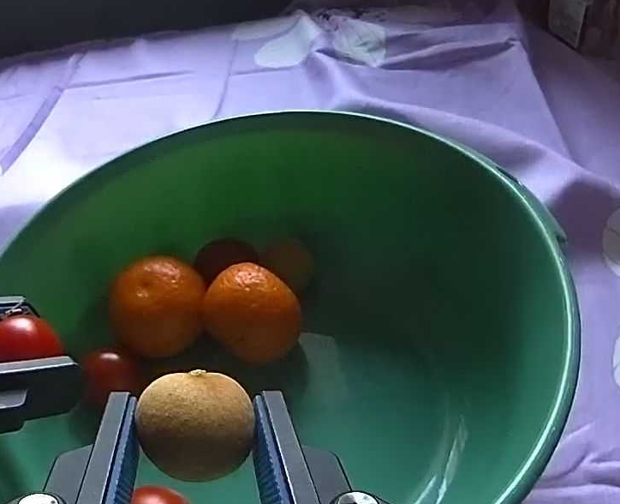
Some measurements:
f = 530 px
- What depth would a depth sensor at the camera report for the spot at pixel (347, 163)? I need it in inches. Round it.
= 9
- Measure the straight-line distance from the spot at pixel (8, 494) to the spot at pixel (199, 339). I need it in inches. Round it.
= 5
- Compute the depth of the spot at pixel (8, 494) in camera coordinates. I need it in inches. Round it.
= 5
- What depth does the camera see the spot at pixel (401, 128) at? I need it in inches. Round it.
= 8
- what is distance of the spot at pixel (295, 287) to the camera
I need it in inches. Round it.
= 10
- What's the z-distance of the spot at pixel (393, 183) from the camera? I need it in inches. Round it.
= 9
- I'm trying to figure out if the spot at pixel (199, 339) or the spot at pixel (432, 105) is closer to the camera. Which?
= spot at pixel (199, 339)
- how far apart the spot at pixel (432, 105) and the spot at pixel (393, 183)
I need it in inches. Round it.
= 6
